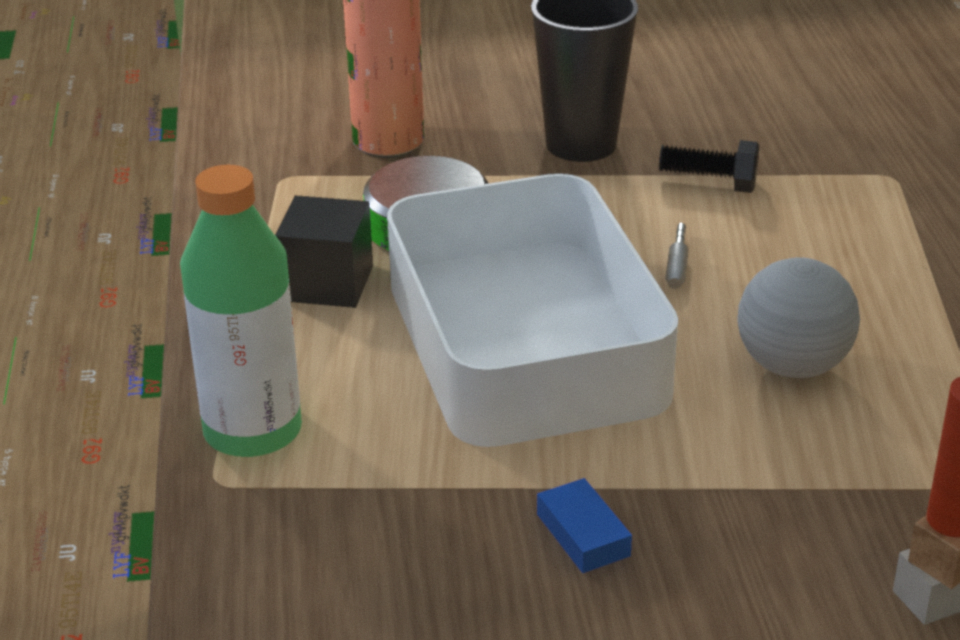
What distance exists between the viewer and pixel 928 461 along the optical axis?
0.96 metres

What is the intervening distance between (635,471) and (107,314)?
4.918ft

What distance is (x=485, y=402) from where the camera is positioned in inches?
37.51

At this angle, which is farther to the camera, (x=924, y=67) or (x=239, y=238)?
(x=924, y=67)

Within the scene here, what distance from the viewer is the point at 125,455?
207.9cm

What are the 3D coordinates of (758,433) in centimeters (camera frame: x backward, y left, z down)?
(-97.8, -16.0, 6.5)

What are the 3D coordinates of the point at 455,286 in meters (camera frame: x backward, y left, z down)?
(-1.099, 0.016, -0.022)

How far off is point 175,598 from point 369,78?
460mm

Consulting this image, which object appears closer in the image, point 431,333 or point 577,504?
point 577,504

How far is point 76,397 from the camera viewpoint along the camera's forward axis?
2175 millimetres

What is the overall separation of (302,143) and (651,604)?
52.8 centimetres

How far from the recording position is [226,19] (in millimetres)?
1438

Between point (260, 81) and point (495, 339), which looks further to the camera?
point (260, 81)

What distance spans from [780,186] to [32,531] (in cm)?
111.0

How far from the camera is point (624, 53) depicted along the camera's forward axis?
1191mm

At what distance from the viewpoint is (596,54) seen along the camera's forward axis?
1176mm

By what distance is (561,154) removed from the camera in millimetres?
1237

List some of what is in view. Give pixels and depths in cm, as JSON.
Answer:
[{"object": "bin", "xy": [527, 305], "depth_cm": 108.1}, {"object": "bolt", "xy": [715, 163], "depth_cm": 119.1}]
